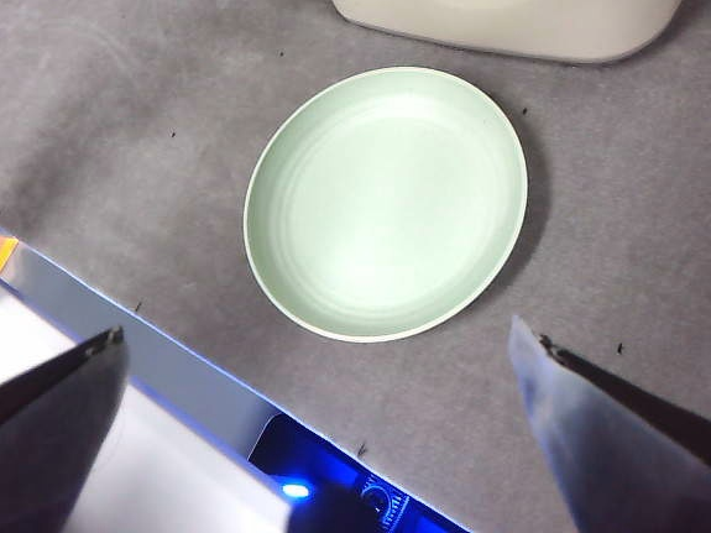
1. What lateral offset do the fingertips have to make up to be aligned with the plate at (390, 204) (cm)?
right by 4.7
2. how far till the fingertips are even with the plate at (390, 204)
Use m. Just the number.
0.261
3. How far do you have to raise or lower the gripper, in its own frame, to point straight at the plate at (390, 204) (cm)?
down by 5.1
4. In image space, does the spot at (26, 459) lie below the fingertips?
yes
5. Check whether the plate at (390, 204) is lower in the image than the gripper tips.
no
